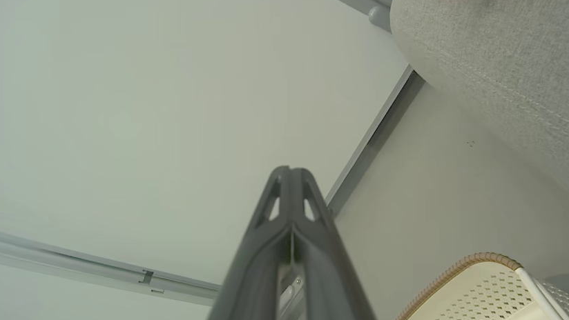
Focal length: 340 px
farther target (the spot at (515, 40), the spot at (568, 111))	spot at (515, 40)
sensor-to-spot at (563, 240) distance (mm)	476
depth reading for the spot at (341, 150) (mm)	943
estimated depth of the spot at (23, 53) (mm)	729
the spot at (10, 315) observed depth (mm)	872
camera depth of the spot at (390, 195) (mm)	867
